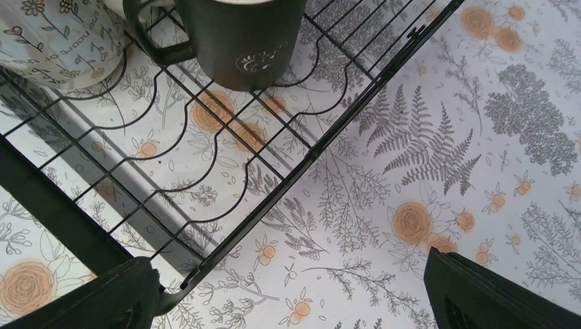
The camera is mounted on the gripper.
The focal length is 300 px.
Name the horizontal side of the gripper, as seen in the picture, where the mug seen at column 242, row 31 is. left
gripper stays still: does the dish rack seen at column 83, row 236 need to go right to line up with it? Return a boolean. true
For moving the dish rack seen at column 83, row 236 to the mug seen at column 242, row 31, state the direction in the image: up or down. up
